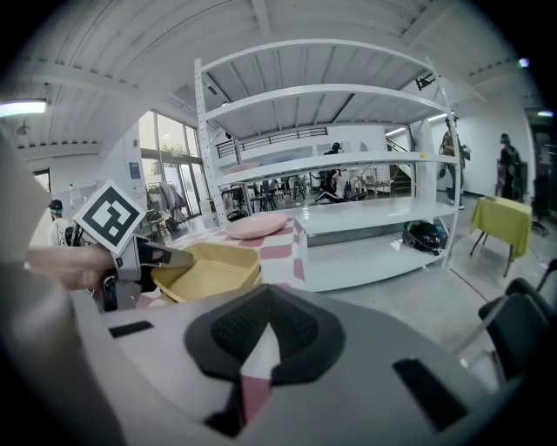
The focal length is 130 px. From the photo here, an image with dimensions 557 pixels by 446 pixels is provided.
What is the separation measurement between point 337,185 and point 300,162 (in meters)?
2.574

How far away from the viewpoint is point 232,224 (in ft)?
1.800

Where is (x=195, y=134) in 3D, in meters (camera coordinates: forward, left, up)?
(4.841, 3.492, 3.968)

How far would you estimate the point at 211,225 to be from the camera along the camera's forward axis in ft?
10.092

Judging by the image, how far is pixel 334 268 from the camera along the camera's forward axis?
1.033 meters

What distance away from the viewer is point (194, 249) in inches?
9.28

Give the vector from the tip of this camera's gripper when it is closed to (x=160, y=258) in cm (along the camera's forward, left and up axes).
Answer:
(4.7, 15.5, 0.0)

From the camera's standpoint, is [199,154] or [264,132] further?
[199,154]

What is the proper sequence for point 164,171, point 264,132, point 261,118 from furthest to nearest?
1. point 164,171
2. point 264,132
3. point 261,118

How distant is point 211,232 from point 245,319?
60.5 cm

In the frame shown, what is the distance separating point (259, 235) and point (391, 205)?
1228 millimetres

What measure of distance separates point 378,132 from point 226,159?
241.05 inches

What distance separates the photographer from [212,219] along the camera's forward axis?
3696mm

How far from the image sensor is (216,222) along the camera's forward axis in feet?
10.755

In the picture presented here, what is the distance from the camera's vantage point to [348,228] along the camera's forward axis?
75.6 cm

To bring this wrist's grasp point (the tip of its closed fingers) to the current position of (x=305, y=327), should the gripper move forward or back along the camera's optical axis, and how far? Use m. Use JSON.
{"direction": "back", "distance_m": 0.042}

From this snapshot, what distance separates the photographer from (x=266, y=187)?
9.181 ft

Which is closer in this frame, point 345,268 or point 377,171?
point 345,268

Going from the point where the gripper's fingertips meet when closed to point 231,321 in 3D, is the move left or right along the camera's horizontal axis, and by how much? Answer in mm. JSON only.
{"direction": "left", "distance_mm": 17}

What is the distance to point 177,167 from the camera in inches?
158.65

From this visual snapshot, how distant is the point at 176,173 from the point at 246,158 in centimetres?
320.1

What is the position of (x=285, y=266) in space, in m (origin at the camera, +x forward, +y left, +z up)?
(0.252, -0.025, -0.088)

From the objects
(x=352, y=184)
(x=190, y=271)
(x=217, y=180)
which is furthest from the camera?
(x=352, y=184)

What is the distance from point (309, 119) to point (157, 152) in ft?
15.405

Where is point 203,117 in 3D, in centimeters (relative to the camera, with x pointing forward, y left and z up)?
(62.7, 42.3, 64.3)

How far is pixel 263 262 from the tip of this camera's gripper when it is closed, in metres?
0.177

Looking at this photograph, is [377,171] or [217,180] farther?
[377,171]
